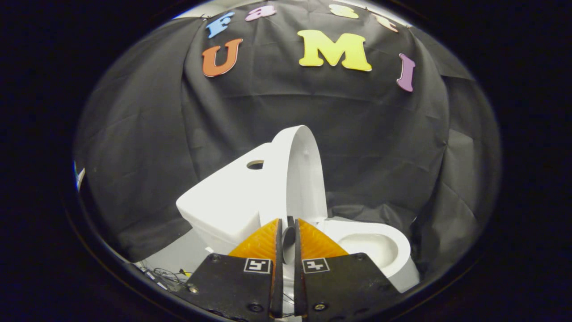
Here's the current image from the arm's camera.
### Using depth, how far is the white tank at (x=223, y=201) from the spot at (x=392, y=200), in cm?
129.3

### Estimate depth: the white tank at (x=223, y=201). Measure in cm.
17.2

### Which of the spot at (x=325, y=174) and the spot at (x=283, y=60) is at the greater distance from the camera?
spot at (x=325, y=174)

